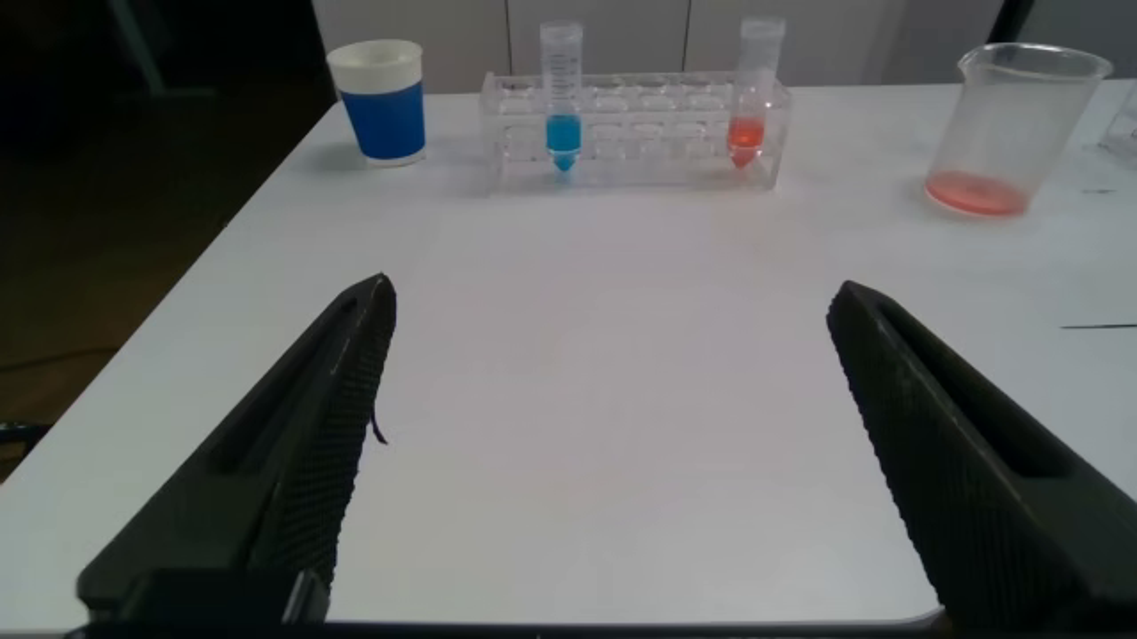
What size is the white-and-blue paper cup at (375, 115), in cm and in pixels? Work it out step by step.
Actual span ≈ 10.6 cm
Edges: (374, 41), (377, 164)
Span in pixels = √((377 - 374)² + (164 - 41)²) = 123 px
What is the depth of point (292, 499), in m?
0.075
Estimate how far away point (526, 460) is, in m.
0.272
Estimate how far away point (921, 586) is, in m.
0.224
